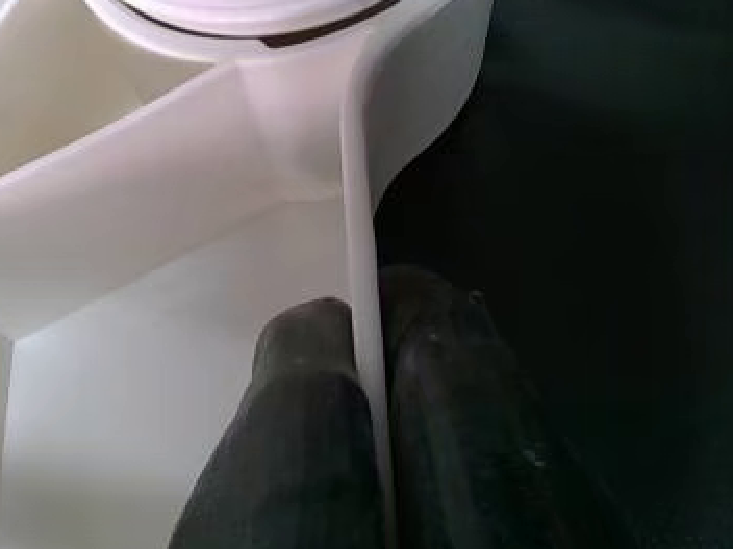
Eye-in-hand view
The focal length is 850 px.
Who is nearer to the camera, the spot at pixel (686, 398) or the spot at pixel (446, 375)? Tell me briefly. The spot at pixel (446, 375) is nearer the lens.
Who is nearer to the camera, the spot at pixel (352, 387) or the spot at pixel (28, 468)? Tell me briefly. The spot at pixel (352, 387) is nearer the lens.
Who is nearer to the camera, the spot at pixel (715, 273) or the spot at pixel (557, 487)? Tell me briefly. The spot at pixel (557, 487) is nearer the lens.
how far away is the spot at pixel (557, 487) from the spot at pixel (352, 387)
Tell me briefly. roughly 0.7 inches
So how far away from us is the spot at pixel (459, 443) in this picture? Tell me briefly. 2.5 inches from the camera.
How far is the spot at pixel (28, 468) located from the spot at pixel (446, 375)? Tell me briefly. They're about 3.5 inches apart.
